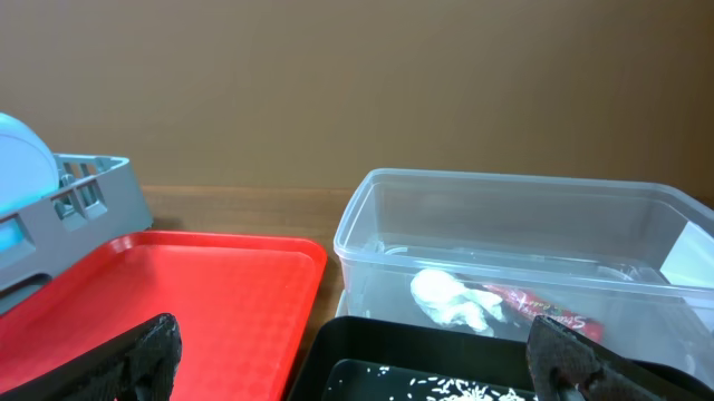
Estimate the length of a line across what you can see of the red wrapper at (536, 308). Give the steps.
Real size ~ 9.1 cm
Endpoints: (486, 288), (602, 336)
Apparent size = sqrt((602 - 486)**2 + (336 - 288)**2) = 126 px
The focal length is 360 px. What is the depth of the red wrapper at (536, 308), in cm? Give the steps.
Depth = focal length * real size / apparent size = 360 * 9.1 / 126 = 26.0 cm
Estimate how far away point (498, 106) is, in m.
0.550
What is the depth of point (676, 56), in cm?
49.1
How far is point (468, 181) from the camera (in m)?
0.403
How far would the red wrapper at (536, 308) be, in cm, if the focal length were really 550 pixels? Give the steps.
Depth = focal length * real size / apparent size = 550 * 9.1 / 126 = 39.7 cm
